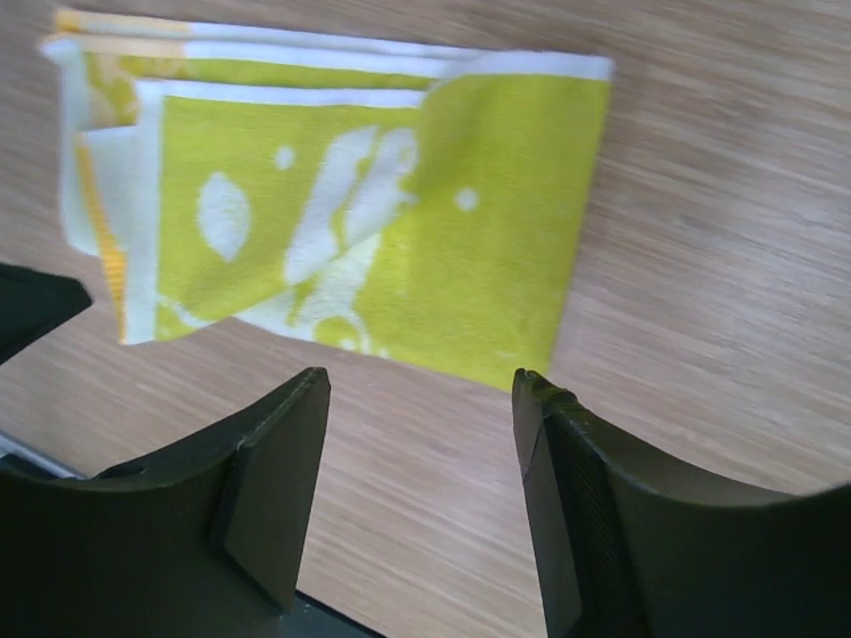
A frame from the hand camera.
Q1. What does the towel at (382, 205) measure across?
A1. About 12.5 cm

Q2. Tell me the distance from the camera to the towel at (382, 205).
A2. About 21.0 cm

